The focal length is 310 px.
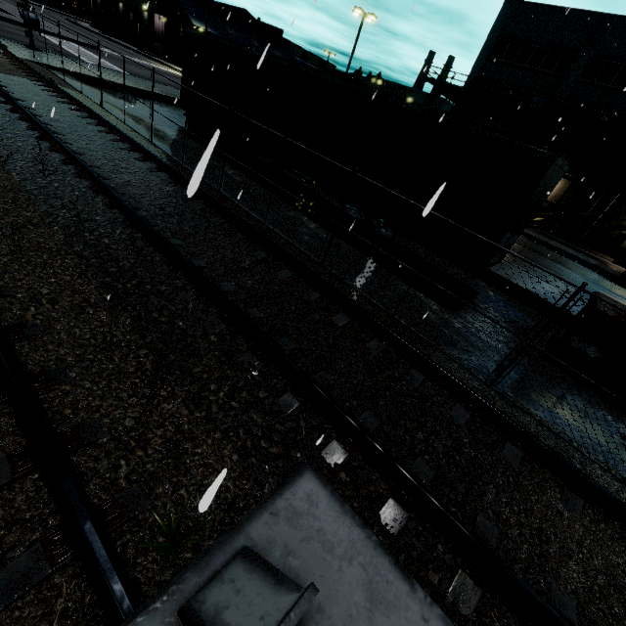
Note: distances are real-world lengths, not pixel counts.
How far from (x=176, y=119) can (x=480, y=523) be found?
21151 mm

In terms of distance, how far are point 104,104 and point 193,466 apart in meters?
16.7

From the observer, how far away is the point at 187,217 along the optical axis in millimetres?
6789

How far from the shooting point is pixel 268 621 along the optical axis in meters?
0.90

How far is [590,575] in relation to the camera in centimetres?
317

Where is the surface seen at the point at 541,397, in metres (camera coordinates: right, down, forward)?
(4.38, 1.62, 6.00)

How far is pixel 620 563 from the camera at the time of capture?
3383mm

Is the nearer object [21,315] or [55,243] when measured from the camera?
[21,315]

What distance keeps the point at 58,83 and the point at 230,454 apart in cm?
1772

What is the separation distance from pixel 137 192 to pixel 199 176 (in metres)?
7.24

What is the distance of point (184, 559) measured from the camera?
226 cm

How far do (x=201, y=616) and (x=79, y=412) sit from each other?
2573 mm

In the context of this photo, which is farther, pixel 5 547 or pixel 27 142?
pixel 27 142

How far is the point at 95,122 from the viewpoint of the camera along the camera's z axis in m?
10.1

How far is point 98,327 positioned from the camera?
3764mm

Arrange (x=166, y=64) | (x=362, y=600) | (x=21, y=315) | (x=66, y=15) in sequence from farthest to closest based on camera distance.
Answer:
(x=66, y=15)
(x=166, y=64)
(x=21, y=315)
(x=362, y=600)

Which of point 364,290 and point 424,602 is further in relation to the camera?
point 364,290

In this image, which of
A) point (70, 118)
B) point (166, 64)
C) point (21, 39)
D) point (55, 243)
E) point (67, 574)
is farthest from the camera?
point (166, 64)

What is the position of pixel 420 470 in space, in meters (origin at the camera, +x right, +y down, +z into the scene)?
(1.19, 1.76, 3.48)

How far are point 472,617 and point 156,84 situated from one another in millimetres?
30540

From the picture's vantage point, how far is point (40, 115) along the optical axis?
905 centimetres

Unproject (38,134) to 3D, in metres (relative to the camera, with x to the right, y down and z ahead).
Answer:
(-6.89, -4.48, 7.86)

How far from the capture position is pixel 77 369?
10.4ft
